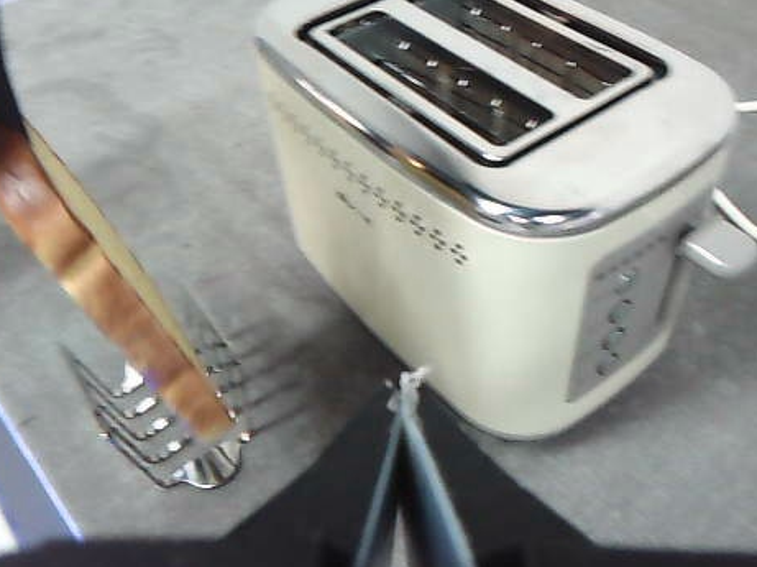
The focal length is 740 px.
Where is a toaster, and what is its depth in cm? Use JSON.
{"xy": [503, 160], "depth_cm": 31.2}
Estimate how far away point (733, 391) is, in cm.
43.4
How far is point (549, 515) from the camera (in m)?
0.088
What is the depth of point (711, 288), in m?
0.489
